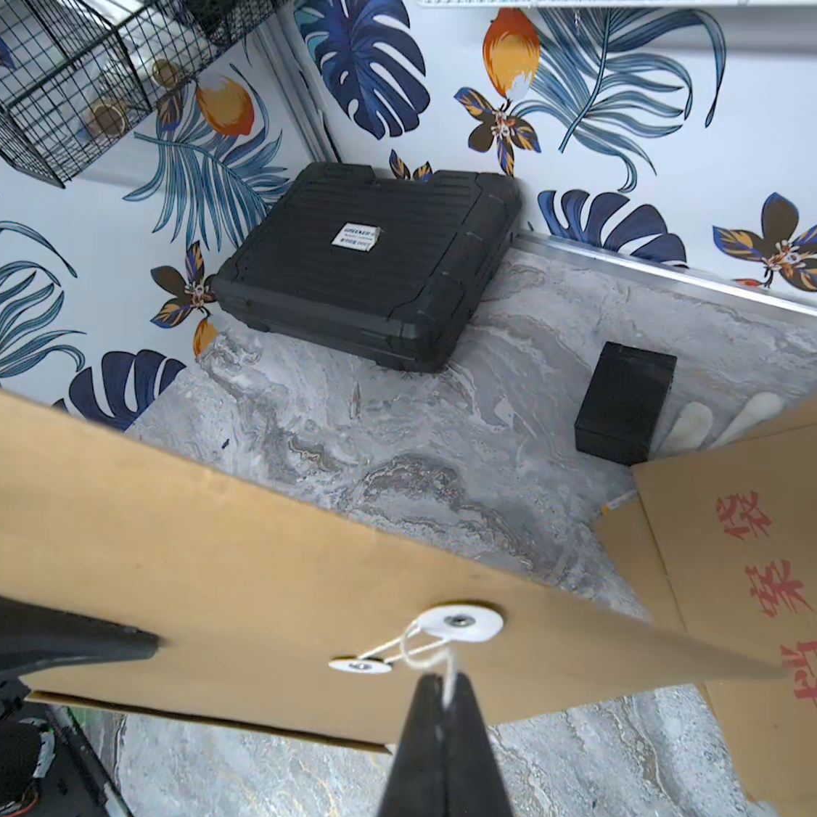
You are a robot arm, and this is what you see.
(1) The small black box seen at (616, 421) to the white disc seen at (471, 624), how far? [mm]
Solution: Around 353 mm.
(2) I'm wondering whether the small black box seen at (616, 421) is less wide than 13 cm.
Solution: Yes.
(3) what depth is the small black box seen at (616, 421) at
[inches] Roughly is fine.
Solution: Around 18 in.
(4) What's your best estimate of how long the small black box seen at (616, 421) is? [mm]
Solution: Around 109 mm.
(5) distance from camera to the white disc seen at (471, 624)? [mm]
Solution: Around 146 mm.
